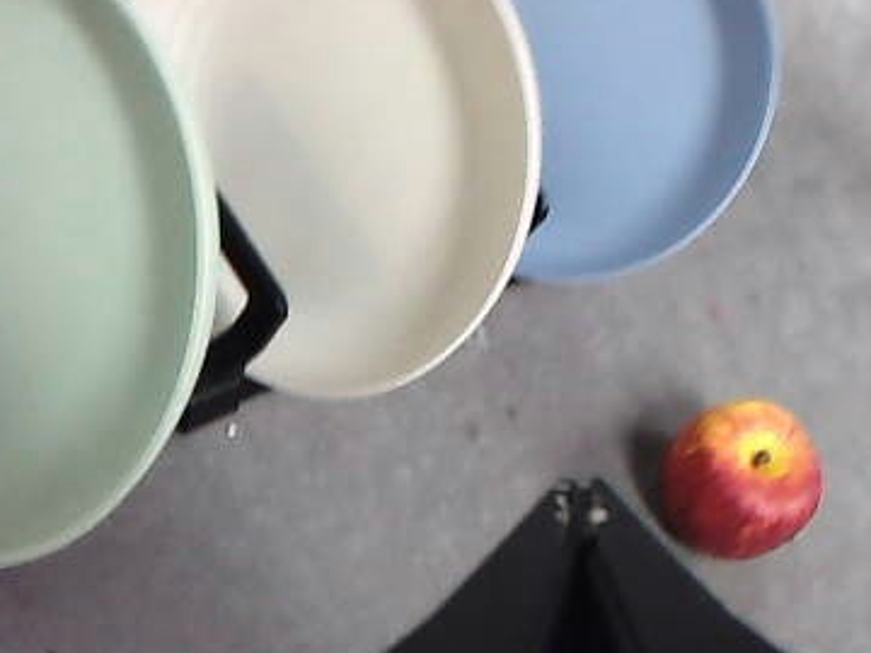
the green plate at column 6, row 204 offset from the fingertips along pointing direction (cm):
22
the green plate lateral offset from jaws (cm; use signs: + is right):
-18
fingertip advance needed to reach the apple (cm):
32
the apple lateral position vs fingertips (cm; use signs: + is right):
+7
